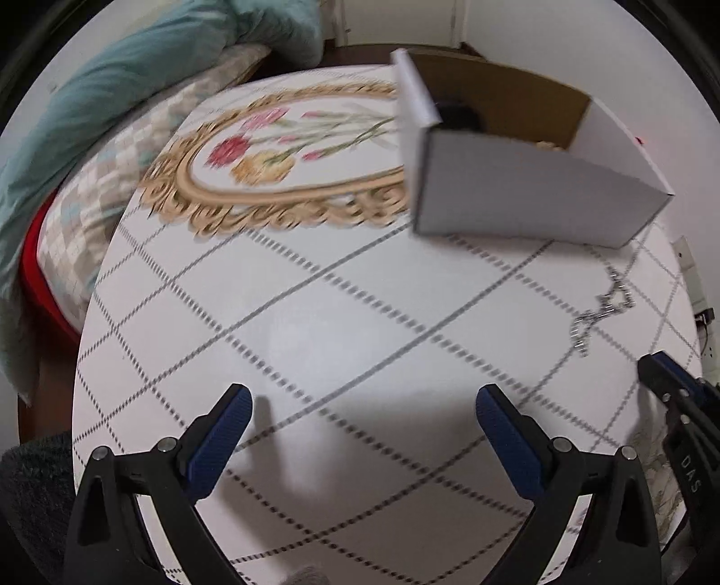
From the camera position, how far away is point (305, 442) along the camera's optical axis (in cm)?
11.3

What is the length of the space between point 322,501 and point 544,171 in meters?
0.180

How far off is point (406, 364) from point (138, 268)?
0.198 m

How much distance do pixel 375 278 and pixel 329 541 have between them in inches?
5.28

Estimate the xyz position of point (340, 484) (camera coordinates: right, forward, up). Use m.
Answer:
(-0.010, 0.105, -0.080)

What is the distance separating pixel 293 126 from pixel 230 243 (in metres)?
0.127

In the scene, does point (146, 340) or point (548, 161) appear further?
point (146, 340)

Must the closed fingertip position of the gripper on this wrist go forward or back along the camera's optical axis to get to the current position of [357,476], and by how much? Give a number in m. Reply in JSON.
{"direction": "back", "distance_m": 0.024}

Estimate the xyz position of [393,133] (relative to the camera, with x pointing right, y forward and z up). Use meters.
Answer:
(0.025, 0.187, 0.136)

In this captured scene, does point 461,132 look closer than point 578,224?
Yes

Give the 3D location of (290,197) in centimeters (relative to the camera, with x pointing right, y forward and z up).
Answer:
(-4.6, 16.5, 7.1)

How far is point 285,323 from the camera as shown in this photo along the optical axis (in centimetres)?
13.4

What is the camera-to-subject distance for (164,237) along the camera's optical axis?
16.3 cm

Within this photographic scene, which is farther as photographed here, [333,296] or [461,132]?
[333,296]

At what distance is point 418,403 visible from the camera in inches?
4.62

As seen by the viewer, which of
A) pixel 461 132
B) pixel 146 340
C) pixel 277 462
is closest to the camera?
pixel 461 132

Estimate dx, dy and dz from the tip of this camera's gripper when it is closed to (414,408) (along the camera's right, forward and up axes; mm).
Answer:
(24, -14, -11)

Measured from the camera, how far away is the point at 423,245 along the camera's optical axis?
0.146 metres

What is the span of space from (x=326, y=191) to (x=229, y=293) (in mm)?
87

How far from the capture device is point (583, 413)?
4.18 inches

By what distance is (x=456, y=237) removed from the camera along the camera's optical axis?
5.81 inches

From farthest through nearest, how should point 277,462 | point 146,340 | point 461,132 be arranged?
1. point 146,340
2. point 277,462
3. point 461,132

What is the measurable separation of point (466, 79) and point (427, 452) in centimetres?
23.6

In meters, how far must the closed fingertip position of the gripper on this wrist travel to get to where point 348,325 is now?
0.026

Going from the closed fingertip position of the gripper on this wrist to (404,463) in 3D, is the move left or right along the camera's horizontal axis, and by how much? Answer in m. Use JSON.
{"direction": "right", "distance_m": 0.019}

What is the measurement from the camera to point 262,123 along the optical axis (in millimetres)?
207

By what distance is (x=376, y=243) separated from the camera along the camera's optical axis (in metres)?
0.148
